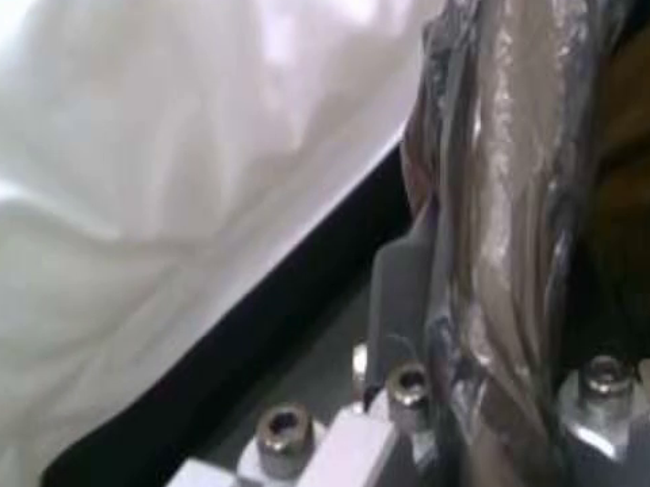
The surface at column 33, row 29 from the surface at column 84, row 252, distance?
Around 0.070 m, point to point.
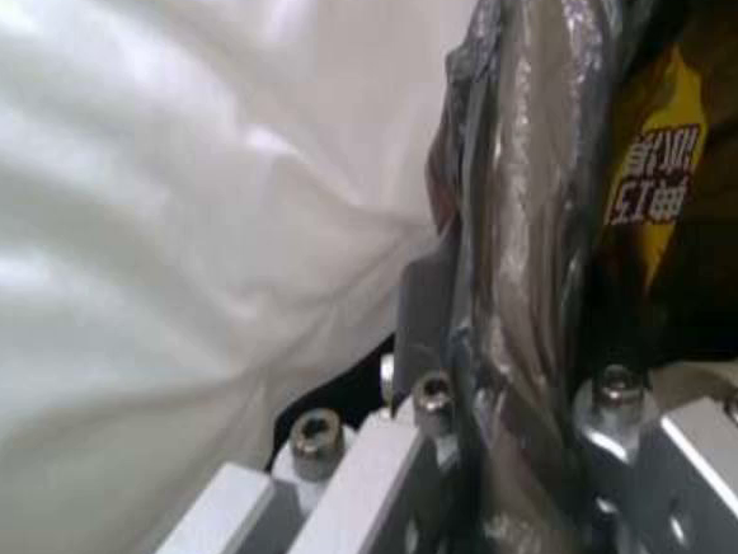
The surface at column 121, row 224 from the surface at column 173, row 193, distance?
Around 0.020 m, point to point.
